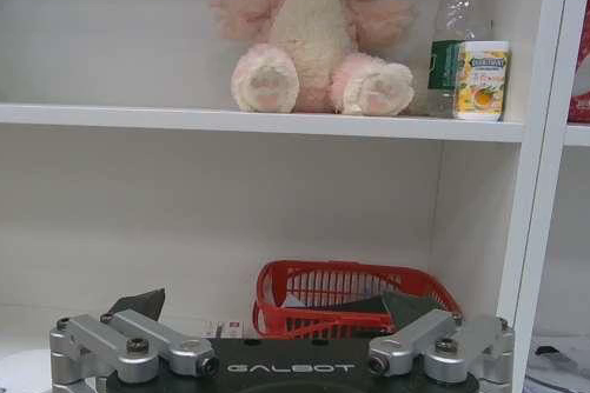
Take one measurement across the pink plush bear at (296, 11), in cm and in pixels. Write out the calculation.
Actual span ≈ 23.1 cm
Edge pixels: (217, 13), (410, 10)
Span in pixels = √((410 - 217)² + (13 - 10)²) = 193 px
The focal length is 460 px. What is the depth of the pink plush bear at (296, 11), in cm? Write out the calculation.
Distance = focal length × actual span / span in pixels = 460 × 23.1 / 193 = 55.1 cm
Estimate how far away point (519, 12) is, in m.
0.45
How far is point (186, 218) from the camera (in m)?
0.73
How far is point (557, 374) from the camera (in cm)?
56.4
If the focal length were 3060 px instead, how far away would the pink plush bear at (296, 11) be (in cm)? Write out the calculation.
Distance = focal length × actual span / span in pixels = 3060 × 23.1 / 193 = 366.2 cm
